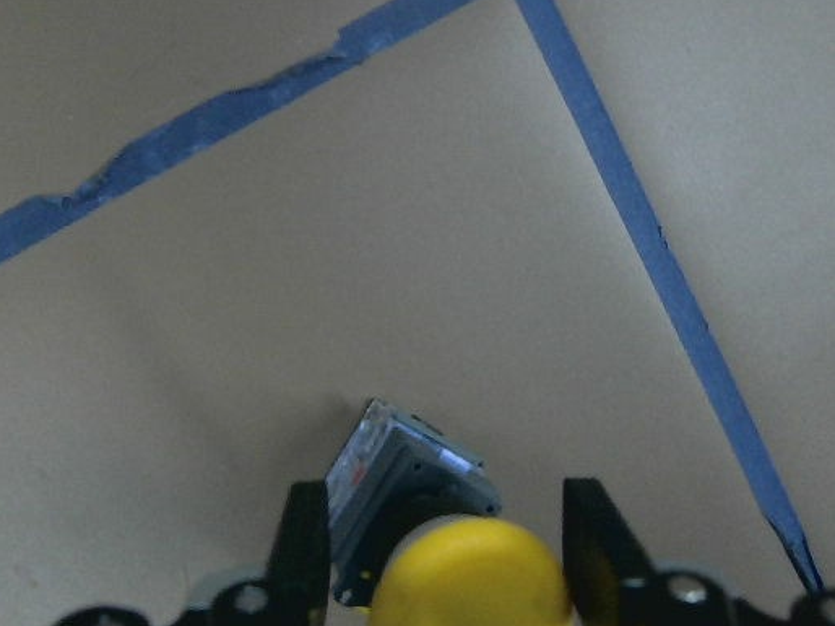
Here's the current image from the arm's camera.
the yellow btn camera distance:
0.134 m.
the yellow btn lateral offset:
0.003 m right.
